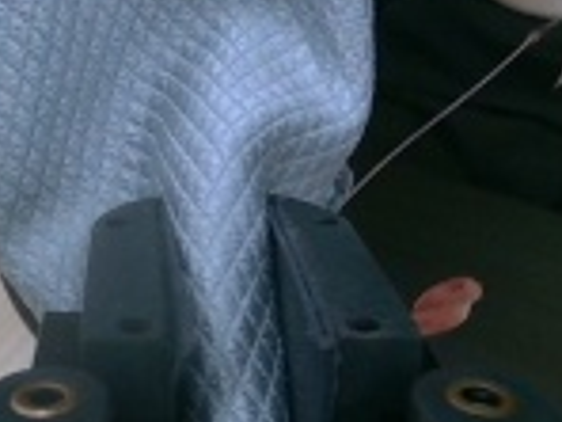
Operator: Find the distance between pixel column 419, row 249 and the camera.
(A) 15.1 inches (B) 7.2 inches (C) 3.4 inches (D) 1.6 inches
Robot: B
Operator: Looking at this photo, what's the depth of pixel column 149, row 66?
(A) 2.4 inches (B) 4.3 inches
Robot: B
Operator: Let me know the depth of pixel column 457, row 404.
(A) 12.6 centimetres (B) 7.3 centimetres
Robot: B
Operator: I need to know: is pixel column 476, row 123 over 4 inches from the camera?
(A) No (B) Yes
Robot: B
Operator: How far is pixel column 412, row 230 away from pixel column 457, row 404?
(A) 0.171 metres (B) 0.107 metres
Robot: B
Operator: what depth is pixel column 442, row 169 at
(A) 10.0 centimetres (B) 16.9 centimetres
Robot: B
